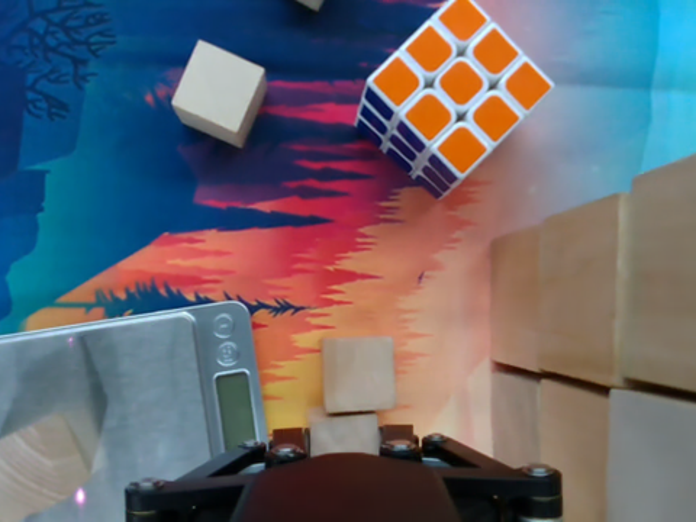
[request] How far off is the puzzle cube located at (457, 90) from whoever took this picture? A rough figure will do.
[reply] 26 cm
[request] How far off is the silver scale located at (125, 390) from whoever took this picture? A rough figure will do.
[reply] 28 cm
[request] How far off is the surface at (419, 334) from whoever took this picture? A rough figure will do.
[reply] 31 cm
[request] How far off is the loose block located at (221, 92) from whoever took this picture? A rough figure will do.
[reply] 28 cm
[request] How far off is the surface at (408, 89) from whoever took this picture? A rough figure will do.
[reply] 26 cm
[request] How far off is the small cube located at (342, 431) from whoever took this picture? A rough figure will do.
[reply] 27 cm
